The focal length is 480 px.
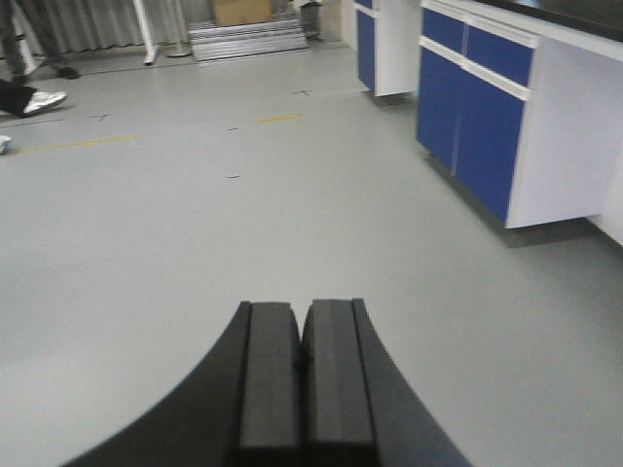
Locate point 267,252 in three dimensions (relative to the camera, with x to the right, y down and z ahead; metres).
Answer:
(-0.114, 0.140, 1.670)

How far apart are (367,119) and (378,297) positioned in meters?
1.480

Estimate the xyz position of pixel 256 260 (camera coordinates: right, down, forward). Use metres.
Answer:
(-0.148, 0.163, 1.635)

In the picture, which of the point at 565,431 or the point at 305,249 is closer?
the point at 565,431

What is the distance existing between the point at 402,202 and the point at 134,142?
1526 mm

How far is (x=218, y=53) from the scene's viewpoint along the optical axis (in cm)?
406.2

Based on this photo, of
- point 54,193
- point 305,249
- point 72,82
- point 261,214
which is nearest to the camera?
point 305,249

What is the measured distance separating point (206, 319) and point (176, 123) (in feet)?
5.625

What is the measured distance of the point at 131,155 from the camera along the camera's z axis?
2.475 metres

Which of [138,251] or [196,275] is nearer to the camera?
[196,275]

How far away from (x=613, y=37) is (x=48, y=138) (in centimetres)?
275.3

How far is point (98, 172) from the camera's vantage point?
7.631ft

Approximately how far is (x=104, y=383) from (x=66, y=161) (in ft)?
5.173

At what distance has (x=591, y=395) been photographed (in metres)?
1.110

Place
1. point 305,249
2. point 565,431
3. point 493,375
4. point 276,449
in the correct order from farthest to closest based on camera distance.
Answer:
point 305,249 → point 493,375 → point 565,431 → point 276,449

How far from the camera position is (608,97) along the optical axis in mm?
1340

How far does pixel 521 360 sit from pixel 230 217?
1123 mm

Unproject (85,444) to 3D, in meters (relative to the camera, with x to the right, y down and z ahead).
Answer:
(-0.487, 0.526, 1.100)

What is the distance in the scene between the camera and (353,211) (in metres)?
1.861

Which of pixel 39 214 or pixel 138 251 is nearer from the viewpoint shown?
pixel 138 251

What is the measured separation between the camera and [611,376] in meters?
1.150

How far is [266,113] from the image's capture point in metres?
2.883

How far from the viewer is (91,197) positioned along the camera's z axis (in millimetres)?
2118
